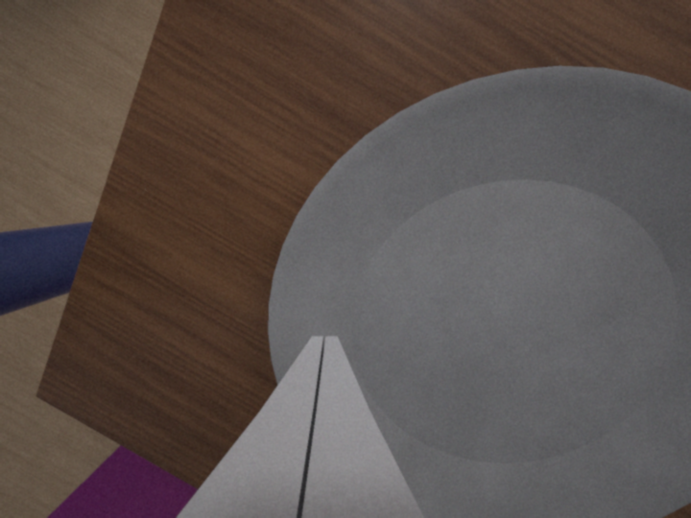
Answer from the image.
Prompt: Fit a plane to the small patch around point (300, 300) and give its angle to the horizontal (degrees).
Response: 19°

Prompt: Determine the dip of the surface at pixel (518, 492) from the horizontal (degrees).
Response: 18°

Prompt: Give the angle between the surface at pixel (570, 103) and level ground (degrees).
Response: 20°

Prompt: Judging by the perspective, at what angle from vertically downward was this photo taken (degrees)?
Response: 15°

